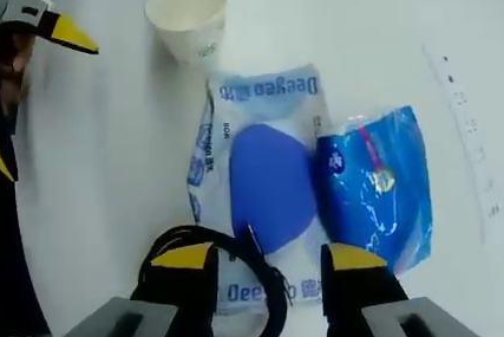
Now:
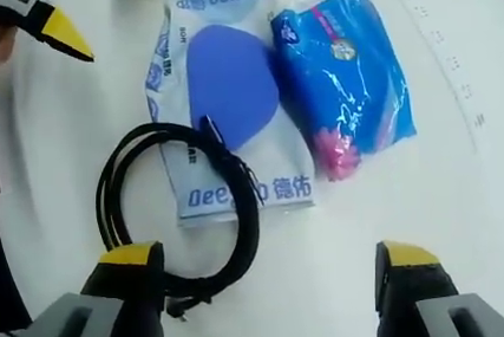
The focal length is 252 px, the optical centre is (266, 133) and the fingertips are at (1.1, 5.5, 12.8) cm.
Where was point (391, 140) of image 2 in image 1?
[409, 266]
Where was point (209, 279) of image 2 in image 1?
out of view
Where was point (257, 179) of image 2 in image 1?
[288, 282]
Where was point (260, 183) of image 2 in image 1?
[290, 285]
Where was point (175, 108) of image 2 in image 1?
[216, 207]
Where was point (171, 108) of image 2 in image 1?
[213, 207]
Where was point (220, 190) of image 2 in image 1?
[255, 290]
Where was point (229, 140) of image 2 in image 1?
[267, 246]
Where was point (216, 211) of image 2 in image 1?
[251, 305]
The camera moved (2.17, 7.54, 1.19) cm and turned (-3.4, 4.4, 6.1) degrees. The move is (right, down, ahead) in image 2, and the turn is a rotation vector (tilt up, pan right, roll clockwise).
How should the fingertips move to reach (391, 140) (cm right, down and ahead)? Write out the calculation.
Match in image 1: (409, 266)
Lens distortion: too large to triangulate
Depth ≈ 14.9 cm
Right of the camera ≈ 8.1 cm
Down from the camera ≈ 0.4 cm
From the fingertips = (right, down, depth) − fingertips = (8.1, 0.4, 14.9) − (1.1, 5.5, 12.8) = (7.0, -5.1, 2.1) cm
Is that point where the fingertips would close? no
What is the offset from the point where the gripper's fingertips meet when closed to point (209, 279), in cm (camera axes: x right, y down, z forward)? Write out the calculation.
Match in image 1: out of view, so can't triangulate
Depth ≈ 15.8 cm
Right of the camera ≈ -4.1 cm
Down from the camera ≈ 10.6 cm
From the fingertips = (right, down, depth) − fingertips = (-4.1, 10.6, 15.8) − (1.1, 5.5, 12.8) = (-5.2, 5.1, 3.0) cm
Is that point where the fingertips would close? no
